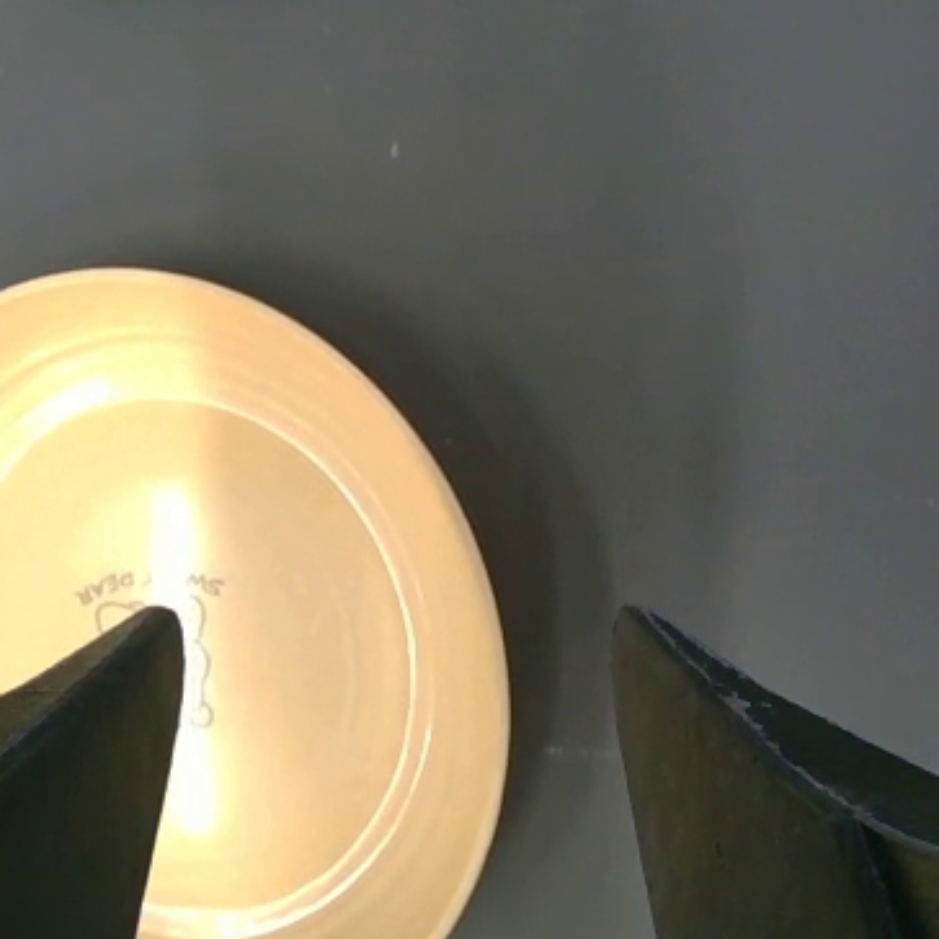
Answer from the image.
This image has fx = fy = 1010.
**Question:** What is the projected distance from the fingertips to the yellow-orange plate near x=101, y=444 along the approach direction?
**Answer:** ~9.8 centimetres.

